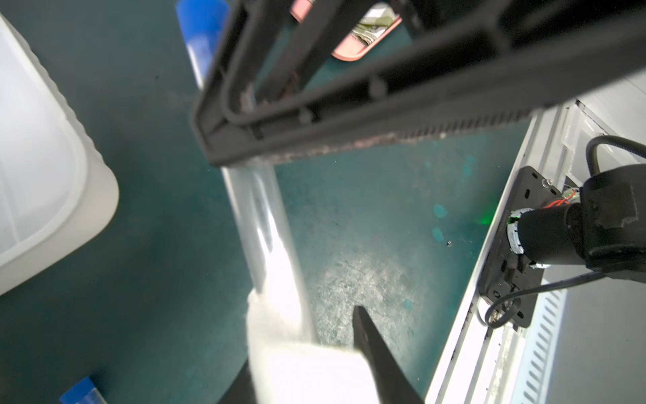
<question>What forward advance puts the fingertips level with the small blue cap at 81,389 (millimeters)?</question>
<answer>24</answer>
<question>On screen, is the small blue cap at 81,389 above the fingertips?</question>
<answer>no</answer>
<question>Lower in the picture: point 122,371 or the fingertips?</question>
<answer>point 122,371</answer>
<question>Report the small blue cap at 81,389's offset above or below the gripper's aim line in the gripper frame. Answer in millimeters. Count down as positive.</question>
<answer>103</answer>
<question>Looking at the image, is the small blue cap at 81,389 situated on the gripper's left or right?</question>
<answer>left</answer>
